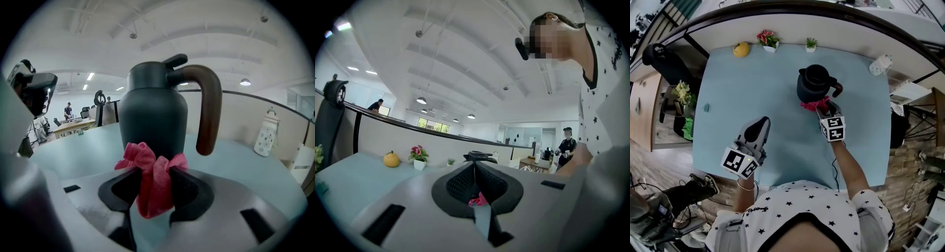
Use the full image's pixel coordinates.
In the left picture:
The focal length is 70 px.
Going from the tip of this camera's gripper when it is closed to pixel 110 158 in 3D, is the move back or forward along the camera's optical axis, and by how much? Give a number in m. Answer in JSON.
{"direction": "forward", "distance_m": 0.106}

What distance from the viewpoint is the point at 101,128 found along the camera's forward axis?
553 mm

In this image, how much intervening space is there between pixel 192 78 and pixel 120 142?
347 millimetres

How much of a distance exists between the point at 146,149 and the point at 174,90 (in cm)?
9.3

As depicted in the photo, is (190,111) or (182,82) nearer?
(182,82)

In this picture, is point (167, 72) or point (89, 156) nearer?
point (167, 72)

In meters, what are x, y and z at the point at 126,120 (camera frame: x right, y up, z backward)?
(-0.045, 0.011, -0.103)

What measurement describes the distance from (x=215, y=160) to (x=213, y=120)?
0.198 m

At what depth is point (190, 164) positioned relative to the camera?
18.5cm

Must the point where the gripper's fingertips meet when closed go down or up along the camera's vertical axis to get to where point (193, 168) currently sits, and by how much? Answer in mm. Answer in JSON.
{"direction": "down", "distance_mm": 50}

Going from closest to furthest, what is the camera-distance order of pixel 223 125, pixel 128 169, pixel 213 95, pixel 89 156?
pixel 213 95 < pixel 128 169 < pixel 89 156 < pixel 223 125

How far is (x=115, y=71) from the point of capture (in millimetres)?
2020

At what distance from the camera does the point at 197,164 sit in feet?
0.595

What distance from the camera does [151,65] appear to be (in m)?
0.086

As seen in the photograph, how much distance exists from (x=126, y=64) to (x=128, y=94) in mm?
3342

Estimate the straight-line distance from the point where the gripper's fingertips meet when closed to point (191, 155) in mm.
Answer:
170

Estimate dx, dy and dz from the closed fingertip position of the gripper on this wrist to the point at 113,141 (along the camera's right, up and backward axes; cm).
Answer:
(-20.3, -1.2, -21.8)

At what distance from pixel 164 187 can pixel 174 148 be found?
2.23 inches

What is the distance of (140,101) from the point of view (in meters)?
0.089

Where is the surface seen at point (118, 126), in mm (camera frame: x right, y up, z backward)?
(-339, 19, -606)

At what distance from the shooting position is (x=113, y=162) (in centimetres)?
19.1

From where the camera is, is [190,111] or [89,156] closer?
[89,156]

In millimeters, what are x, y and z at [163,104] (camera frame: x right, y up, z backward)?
(7, 29, -88)

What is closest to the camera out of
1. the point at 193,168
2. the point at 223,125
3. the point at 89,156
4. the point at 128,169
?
the point at 128,169

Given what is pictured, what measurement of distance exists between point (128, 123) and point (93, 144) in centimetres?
34.4

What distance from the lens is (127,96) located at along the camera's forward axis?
0.333ft

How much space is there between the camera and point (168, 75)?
0.297ft
